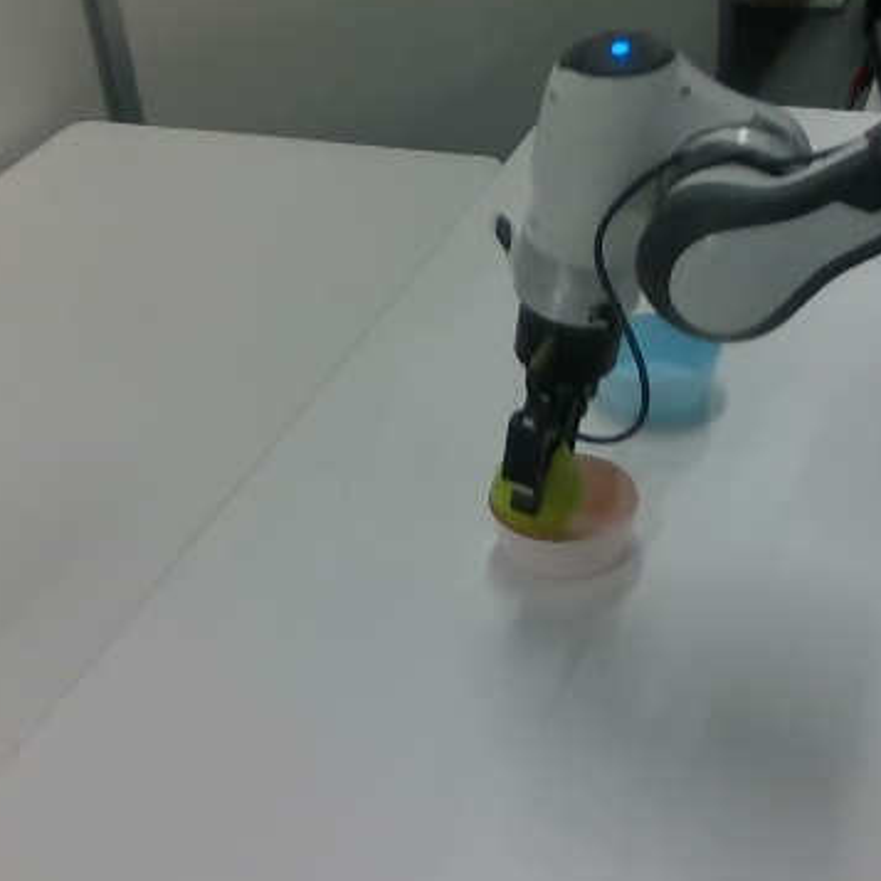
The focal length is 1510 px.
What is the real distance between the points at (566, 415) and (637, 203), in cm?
18.3
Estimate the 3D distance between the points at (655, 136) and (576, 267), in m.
0.099
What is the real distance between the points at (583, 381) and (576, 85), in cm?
21.7
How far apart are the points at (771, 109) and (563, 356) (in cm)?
20.9
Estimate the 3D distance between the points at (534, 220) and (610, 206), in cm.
5.9
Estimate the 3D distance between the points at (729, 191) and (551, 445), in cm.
27.3
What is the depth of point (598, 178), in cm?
91.9
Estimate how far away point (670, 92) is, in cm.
89.7
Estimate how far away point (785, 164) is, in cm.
89.3
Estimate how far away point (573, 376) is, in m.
1.030
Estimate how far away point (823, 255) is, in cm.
84.5
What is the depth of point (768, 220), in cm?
83.7
